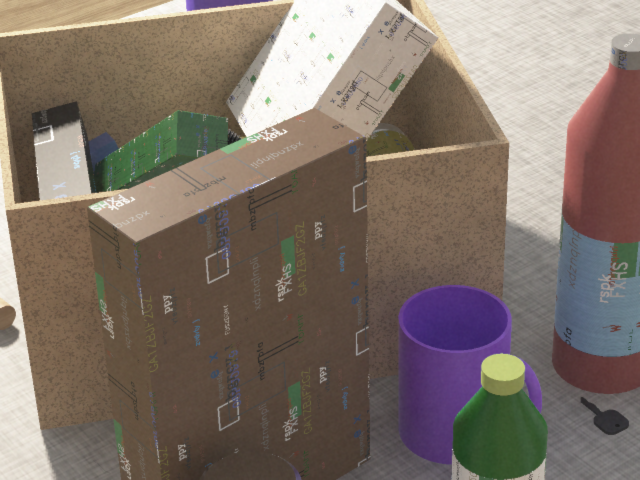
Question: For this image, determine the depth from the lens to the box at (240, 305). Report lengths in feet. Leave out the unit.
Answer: 3.8

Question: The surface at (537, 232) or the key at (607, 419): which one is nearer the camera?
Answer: key at (607, 419)

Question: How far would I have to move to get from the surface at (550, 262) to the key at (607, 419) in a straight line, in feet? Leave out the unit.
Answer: 0.8

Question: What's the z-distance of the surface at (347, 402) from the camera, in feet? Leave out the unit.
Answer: 4.2

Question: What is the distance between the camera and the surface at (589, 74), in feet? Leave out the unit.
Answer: 6.1

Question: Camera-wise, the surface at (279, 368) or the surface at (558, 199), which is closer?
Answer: surface at (279, 368)

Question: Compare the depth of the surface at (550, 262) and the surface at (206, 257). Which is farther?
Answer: surface at (550, 262)

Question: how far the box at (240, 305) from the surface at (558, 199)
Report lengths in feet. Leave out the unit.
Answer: 1.9

